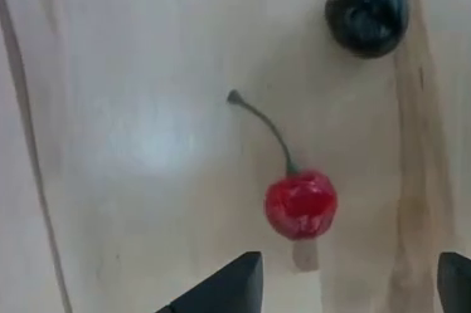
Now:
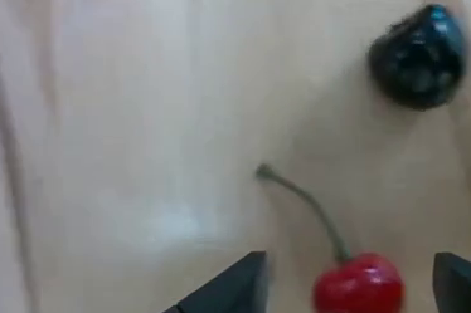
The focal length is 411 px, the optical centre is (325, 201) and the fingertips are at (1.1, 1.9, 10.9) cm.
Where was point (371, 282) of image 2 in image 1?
[311, 191]
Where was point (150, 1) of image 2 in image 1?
out of view
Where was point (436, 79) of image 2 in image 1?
[379, 34]
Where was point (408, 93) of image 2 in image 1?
[356, 43]
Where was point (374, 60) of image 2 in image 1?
[330, 12]
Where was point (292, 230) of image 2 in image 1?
[254, 147]
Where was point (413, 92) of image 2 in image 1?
[360, 43]
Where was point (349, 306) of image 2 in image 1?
[292, 208]
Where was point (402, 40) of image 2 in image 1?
out of view
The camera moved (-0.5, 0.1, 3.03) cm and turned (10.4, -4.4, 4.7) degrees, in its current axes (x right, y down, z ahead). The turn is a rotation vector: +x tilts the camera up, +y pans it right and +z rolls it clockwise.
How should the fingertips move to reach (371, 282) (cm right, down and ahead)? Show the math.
In image 1: (311, 191)
Lens distortion: small
With the camera's turn undone = (311, 191) rotated by (-10.4, 4.4, -4.7) degrees = (345, 266)
Shift in x = 345 - 371 = -26 px
Pixels from centre = 345 - 325 = 20 px
Depth = (focal length × move right - pixels from centre × move ahead) / shift = (411 × (-0.5) - 20 × 3.03) / (-26) = (-205.5 - 60.6) / (-26) = -266.1 / (-26) = 10.2 cm
Right of the camera = (x - centre x) × depth / focal length = (371 - 325) × 10.2 / 411 = 1.1 cm
Down from the camera = (y - centre y) × depth / focal length = (282 - 201) × 10.2 / 411 = 2.0 cm
From the fingertips = (right, down, depth) - fingertips = (1.1, 2.0, 10.2) - (1.1, 1.9, 10.9) = (0.0, 0.1, -0.7) cm
If I closed now, would that point be between the fingertips? yes
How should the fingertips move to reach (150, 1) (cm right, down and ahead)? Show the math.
In image 1: out of view, so can't triangulate
Estimated depth ≈ 11.5 cm
Right of the camera = (x - centre x) × depth / focal length = (150 - 325) × 11.5 / 411 = -4.9 cm
Down from the camera = (y - centre y) × depth / focal length = (1 - 201) × 11.5 / 411 = -5.6 cm
From the fingertips = (right, down, depth) - fingertips = (-4.9, -5.6, 11.5) - (1.1, 1.9, 10.9) = (-6.0, -7.5, 0.6) cm
If I closed now, would that point be between the fingertips? no
